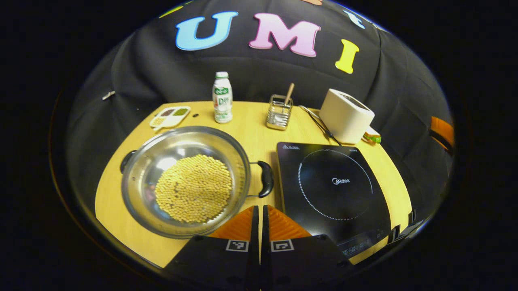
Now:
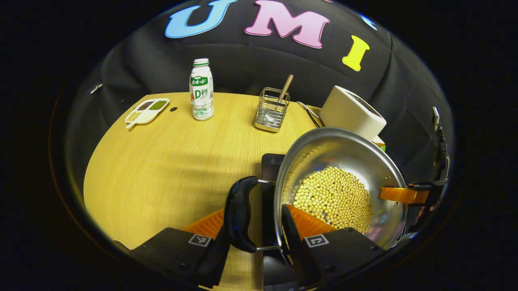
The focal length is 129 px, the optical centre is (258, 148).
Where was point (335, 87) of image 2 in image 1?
[329, 90]
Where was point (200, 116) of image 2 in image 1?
[222, 119]
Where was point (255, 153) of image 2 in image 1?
[270, 145]
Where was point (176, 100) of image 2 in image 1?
[196, 108]
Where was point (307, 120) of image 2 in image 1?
[309, 120]
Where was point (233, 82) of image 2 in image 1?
[243, 91]
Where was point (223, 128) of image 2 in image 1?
[242, 128]
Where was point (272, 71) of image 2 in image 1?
[275, 80]
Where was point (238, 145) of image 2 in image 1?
[256, 140]
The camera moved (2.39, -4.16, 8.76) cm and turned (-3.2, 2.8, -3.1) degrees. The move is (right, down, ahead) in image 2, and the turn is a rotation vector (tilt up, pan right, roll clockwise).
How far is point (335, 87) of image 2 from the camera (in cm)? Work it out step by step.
In image 1: (329, 90)
Lens distortion: too large to triangulate
Estimated depth ≈ 34.5 cm
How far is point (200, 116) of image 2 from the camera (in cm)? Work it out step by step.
In image 1: (222, 119)
Lens distortion: too large to triangulate
Estimated depth ≈ 33.3 cm
